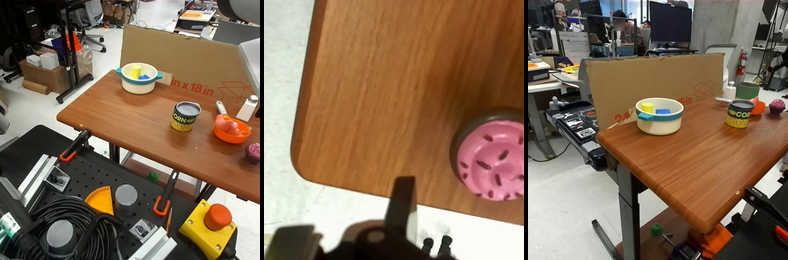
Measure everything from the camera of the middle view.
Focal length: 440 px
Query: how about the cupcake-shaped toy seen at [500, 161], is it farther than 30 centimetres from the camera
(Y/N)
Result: N
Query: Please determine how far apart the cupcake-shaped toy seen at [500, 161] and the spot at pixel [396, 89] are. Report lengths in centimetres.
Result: 7.0
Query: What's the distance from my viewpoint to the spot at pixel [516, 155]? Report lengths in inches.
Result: 7.8
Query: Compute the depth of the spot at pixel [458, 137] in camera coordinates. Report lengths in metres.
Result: 0.215
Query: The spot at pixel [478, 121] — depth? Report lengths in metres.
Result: 0.208
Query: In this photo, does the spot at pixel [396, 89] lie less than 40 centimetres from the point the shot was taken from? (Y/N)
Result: Y
